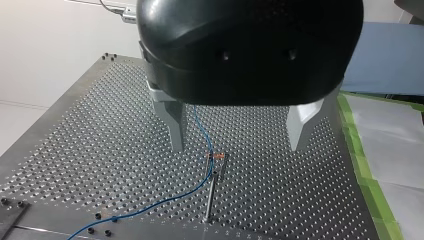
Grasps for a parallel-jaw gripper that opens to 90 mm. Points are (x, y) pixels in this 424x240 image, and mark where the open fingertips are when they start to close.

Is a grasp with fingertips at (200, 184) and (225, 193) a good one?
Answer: Yes

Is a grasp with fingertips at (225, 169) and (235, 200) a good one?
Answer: No

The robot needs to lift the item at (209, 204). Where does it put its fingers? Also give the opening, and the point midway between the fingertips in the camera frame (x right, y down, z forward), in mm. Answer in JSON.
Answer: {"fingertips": [[204, 187], [221, 190]], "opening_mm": 32, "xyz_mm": [-4, 108, 548]}

